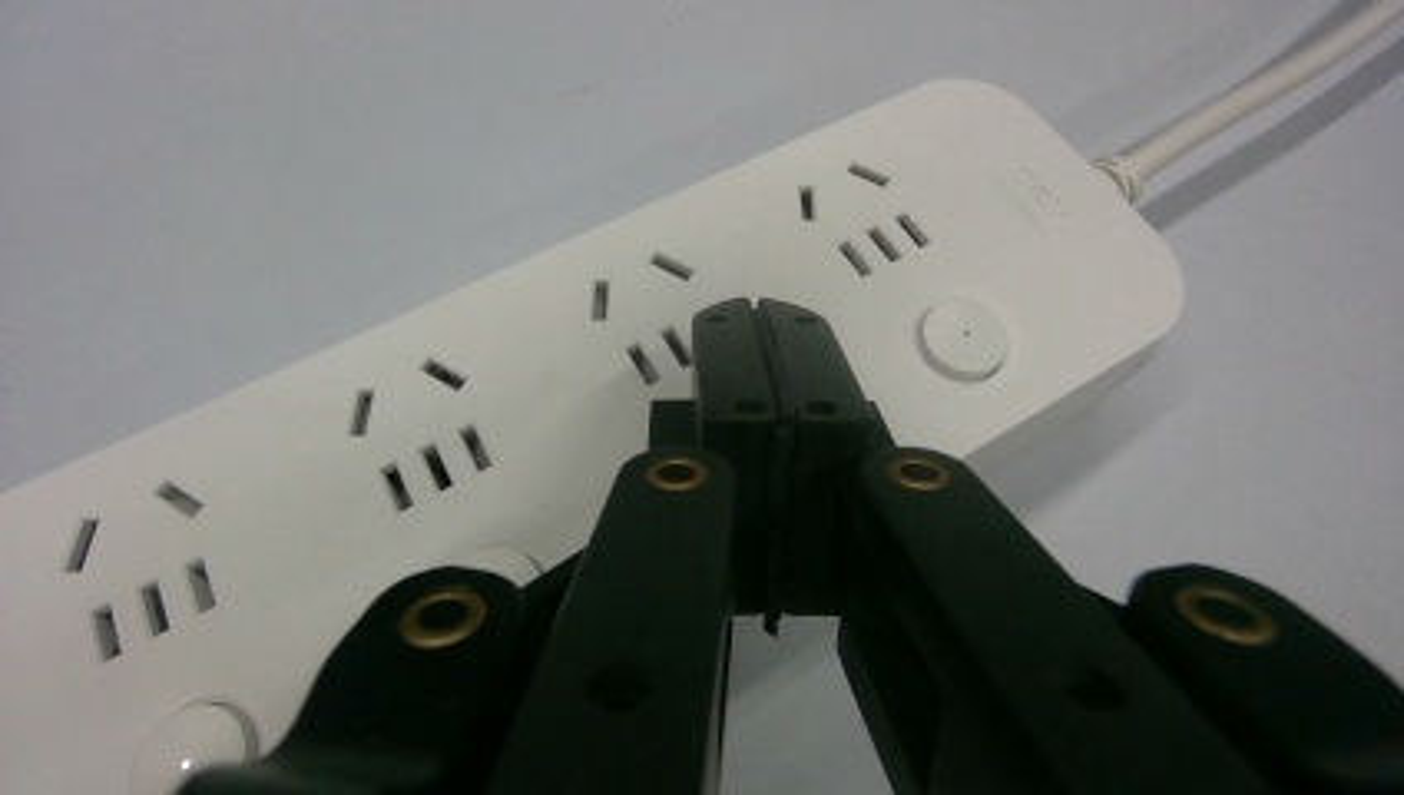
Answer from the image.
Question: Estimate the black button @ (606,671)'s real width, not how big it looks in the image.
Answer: This image doesn't seem to have a black button in it.

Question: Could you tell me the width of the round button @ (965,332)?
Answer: 0.015 m

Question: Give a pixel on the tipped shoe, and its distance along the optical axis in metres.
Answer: I don't see the tipped shoe anywhere in the frame.

